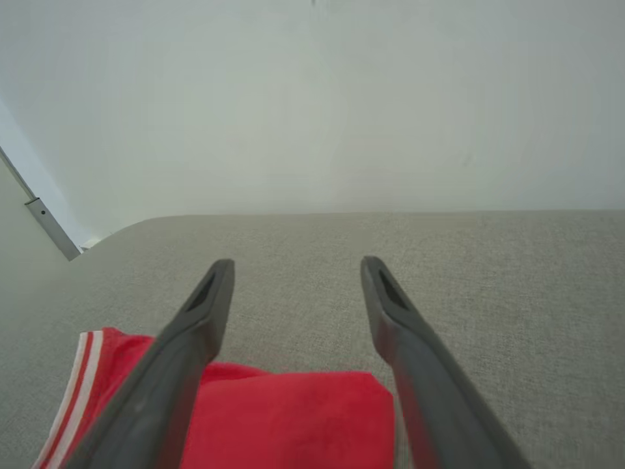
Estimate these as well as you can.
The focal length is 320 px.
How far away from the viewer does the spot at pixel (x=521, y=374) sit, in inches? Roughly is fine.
6in
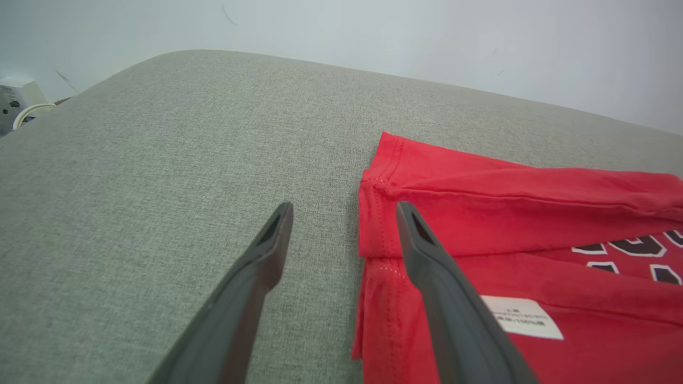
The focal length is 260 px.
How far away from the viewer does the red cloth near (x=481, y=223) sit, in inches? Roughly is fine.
6in
